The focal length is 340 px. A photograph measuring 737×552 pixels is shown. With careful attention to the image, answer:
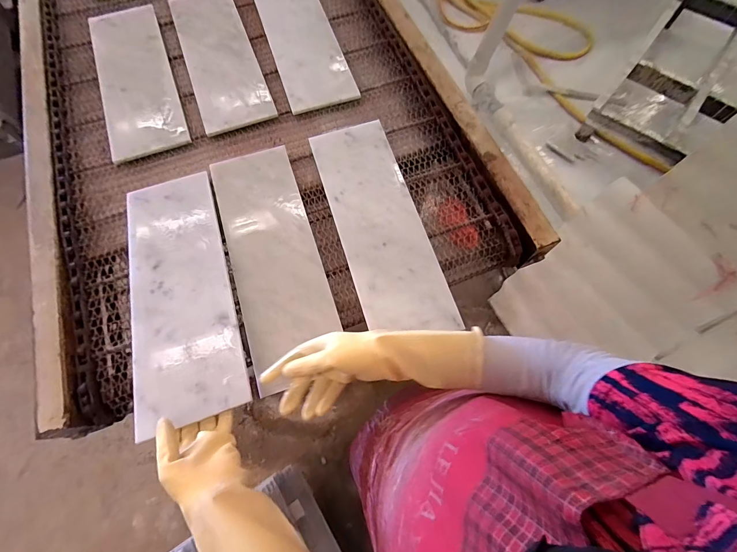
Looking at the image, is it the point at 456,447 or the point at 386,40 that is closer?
the point at 456,447

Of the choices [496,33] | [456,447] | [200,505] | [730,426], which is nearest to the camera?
[730,426]

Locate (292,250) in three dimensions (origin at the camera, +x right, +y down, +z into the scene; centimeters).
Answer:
(-14.0, -4.6, 62.0)

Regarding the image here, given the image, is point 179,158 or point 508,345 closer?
point 508,345

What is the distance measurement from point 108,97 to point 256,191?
0.44m

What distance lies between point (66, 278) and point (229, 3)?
803mm

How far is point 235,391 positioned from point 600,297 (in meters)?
1.43

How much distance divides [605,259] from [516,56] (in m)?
1.75

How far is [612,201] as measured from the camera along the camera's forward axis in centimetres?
133.6

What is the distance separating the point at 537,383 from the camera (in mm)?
365

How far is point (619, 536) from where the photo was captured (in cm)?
18.9

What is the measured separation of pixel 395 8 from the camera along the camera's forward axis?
90.1 cm

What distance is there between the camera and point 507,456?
0.25 metres

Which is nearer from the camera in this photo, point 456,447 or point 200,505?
point 456,447

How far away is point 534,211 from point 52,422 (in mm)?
905

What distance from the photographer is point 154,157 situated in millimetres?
719

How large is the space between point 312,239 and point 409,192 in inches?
8.38

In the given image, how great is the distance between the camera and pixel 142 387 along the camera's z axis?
1.586 feet

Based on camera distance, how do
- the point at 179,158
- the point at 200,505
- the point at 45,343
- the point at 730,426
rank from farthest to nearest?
the point at 179,158
the point at 45,343
the point at 200,505
the point at 730,426

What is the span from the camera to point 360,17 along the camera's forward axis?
2.950ft

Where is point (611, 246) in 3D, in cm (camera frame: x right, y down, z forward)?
(97.5, -11.7, 134.9)

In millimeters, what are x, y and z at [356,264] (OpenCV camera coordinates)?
(-23, -21, 611)

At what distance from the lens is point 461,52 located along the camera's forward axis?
7.512ft
